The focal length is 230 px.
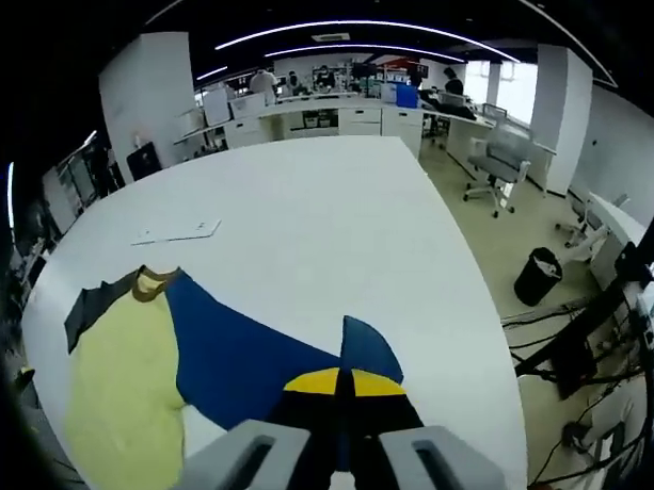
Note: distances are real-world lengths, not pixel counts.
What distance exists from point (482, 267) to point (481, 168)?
97.2 centimetres

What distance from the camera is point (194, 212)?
44.9 cm

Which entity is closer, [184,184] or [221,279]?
[221,279]

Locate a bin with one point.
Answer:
(544,273)

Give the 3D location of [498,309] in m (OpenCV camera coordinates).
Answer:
(0.999, 0.356, 0.994)

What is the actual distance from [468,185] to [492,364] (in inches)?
92.56

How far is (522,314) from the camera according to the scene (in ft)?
3.041

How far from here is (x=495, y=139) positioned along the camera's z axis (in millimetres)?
1619

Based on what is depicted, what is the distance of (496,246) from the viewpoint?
134.9cm

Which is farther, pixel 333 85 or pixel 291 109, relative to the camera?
pixel 333 85

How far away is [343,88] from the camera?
403.1cm

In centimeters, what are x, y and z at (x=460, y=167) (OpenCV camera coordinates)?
(166.5, -102.7, 238.8)

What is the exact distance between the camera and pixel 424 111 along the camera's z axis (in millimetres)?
1705

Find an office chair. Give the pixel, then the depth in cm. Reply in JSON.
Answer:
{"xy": [507, 162], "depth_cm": 155.1}

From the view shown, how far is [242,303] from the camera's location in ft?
0.861

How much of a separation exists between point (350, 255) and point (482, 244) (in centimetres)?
155.0

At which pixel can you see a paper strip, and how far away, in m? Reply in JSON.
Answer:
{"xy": [178, 231], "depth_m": 0.403}

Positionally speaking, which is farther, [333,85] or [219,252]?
[333,85]

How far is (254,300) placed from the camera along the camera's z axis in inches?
10.36

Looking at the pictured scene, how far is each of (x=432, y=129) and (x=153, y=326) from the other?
4.582 metres

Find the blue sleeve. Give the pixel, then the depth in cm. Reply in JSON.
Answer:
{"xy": [250, 348], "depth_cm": 21.0}
